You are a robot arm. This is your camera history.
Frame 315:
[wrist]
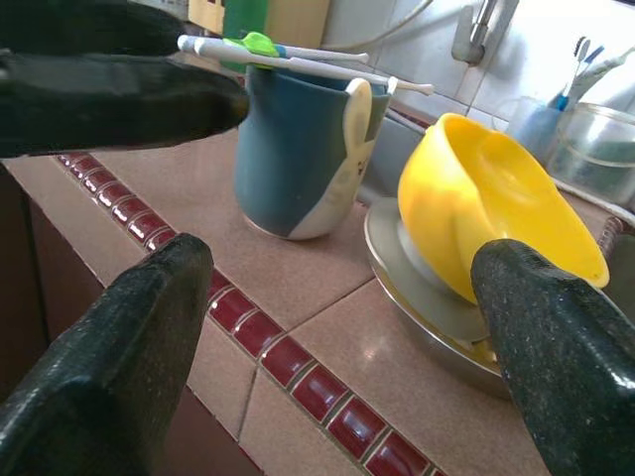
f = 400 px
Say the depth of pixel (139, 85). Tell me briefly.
Close to 11.6 cm.
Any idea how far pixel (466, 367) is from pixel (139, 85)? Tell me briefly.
About 16.3 cm, straight-line.
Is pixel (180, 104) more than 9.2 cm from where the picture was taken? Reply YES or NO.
YES.
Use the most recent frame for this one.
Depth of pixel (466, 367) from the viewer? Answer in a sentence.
The camera is 17.1 cm from pixel (466, 367).
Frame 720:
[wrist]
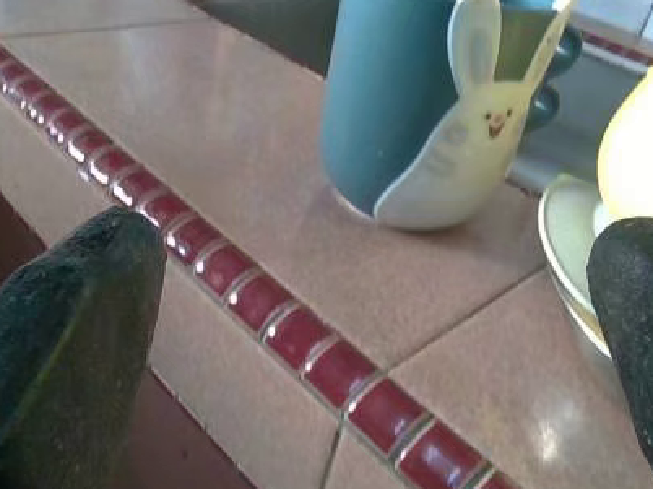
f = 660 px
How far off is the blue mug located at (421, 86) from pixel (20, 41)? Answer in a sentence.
I get 24.6 cm.
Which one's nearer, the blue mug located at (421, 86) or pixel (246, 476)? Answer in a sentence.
The blue mug located at (421, 86) is nearer the lens.
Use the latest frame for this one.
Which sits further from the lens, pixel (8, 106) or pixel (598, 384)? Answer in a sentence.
Pixel (8, 106) lies farther out.
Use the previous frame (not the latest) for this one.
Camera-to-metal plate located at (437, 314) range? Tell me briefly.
Estimated at 17.8 cm.
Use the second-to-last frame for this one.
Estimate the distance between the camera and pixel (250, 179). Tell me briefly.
Somewhere near 22.4 cm.
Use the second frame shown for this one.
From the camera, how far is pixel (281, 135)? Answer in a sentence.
It's roughly 30.8 cm from the lens.
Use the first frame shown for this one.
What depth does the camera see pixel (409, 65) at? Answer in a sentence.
It's about 66.3 cm away.
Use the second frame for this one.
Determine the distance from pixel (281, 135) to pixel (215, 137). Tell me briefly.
Estimated: 3.2 cm.
